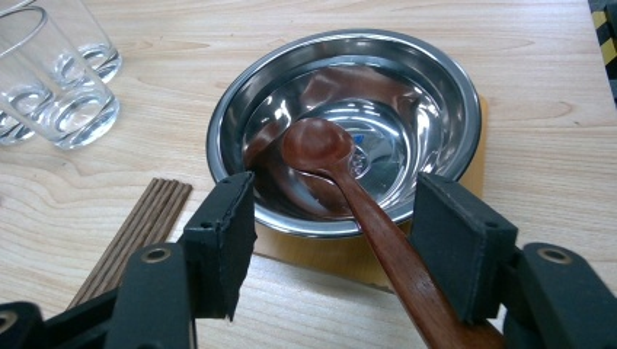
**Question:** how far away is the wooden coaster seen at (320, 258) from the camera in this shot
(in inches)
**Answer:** 6.6

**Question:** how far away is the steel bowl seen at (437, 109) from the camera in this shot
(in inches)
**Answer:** 6.6

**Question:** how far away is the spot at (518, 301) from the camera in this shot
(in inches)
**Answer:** 2.5

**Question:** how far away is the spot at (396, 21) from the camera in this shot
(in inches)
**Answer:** 10.7

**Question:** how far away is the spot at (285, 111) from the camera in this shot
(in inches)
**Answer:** 8.1

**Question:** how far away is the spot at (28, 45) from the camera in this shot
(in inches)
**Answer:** 8.1

